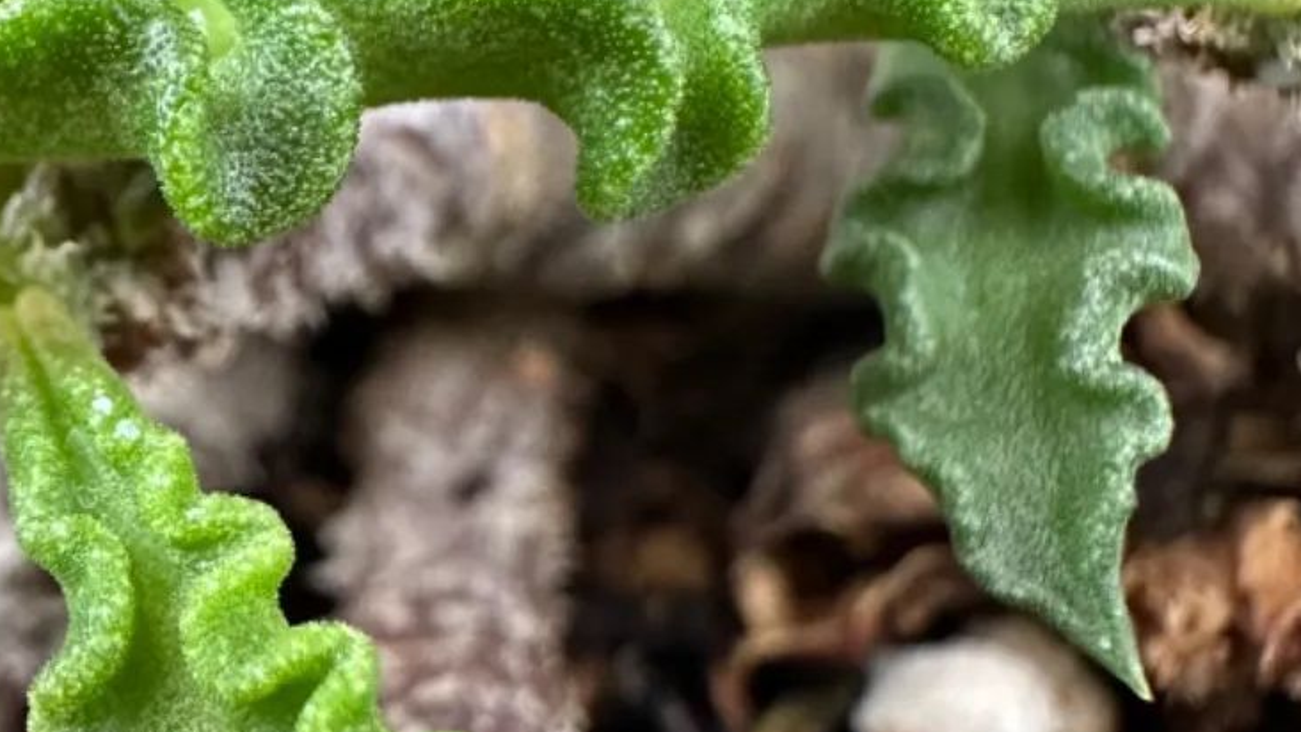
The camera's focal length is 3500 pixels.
the leaf underside at (1022, 315) depth (from camera) (cm) = 7
the small stone at (989, 711) distance to camera (cm) = 8
range to the wavy green leaf at (301, 7) (cm) = 6
